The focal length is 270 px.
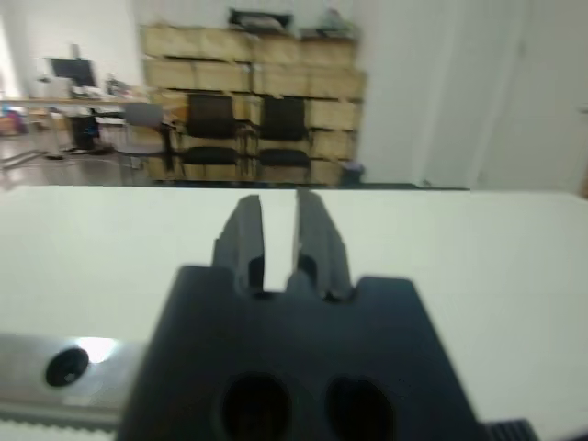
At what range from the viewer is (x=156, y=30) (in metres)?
2.213

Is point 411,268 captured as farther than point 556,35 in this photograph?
No

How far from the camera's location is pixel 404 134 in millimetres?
2579

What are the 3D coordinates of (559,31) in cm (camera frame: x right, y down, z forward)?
(204.0, -138.1, 183.1)

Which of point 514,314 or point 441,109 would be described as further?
point 441,109

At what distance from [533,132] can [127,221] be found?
2.848 metres

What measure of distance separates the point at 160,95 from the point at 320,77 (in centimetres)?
142.3

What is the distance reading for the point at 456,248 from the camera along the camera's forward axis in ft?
1.374

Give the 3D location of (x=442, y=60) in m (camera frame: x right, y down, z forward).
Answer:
(1.422, -1.400, 2.325)

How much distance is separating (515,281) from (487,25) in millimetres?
2898

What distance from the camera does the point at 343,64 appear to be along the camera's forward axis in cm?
240.1

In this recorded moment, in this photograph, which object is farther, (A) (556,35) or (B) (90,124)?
(B) (90,124)

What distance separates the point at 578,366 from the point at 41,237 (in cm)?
64.4

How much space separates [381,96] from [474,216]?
2311mm

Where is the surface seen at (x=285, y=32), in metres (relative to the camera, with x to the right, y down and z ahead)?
(0.063, -1.604, 2.292)

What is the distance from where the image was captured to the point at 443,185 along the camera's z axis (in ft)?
8.939

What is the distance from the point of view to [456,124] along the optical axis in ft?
8.211

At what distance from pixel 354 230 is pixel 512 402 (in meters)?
0.287

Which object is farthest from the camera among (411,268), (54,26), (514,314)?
(54,26)

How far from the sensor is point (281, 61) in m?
2.364

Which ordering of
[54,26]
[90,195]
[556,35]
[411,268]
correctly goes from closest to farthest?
[411,268]
[90,195]
[556,35]
[54,26]

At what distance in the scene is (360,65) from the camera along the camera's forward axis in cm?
239.6

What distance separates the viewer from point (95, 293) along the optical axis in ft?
0.958
